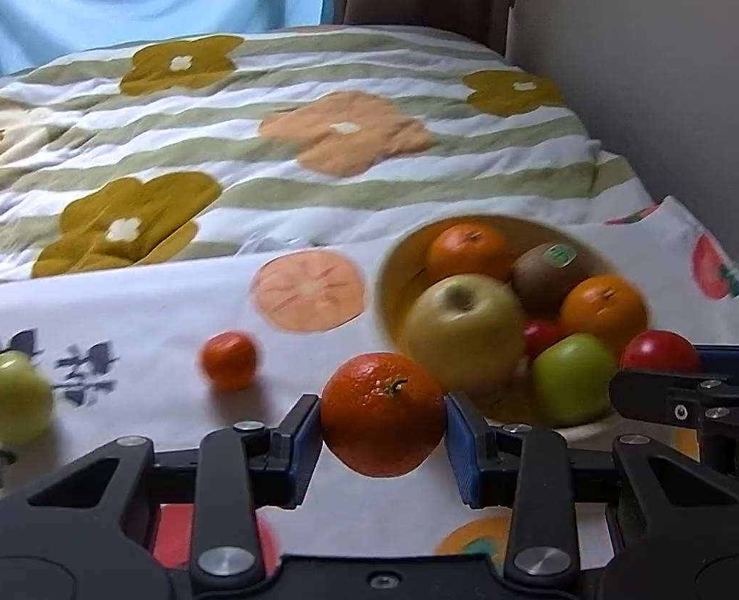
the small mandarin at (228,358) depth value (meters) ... 0.309
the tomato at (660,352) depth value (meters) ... 0.173
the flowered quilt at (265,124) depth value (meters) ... 0.890
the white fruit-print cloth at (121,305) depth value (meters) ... 0.365
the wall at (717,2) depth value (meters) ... 0.708
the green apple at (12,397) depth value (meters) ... 0.258
